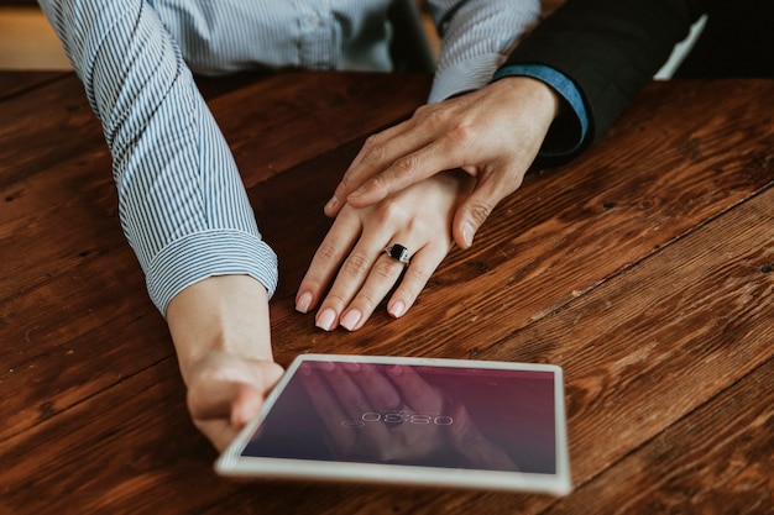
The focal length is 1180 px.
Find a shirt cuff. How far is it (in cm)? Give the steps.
Location: (209, 263)
Edges: (146, 276), (272, 251)
Size in the image = √((272 - 146)² + (276 - 251)²) = 128 px
True size ≈ 10.7 cm
Distance from the camera = focal length · true size / size in the image = 1180 · 10.7 / 128 = 98.6 cm
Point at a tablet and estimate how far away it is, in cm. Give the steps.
Location: (411, 424)
Edges: (235, 439), (564, 424)
Size in the image = √((564 - 235)² + (439 - 424)²) = 329 px
True size ≈ 23.1 cm
Distance from the camera = focal length · true size / size in the image = 1180 · 23.1 / 329 = 82.9 cm
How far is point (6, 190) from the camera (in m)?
1.175
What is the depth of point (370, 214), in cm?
105.5
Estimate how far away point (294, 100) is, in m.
1.267
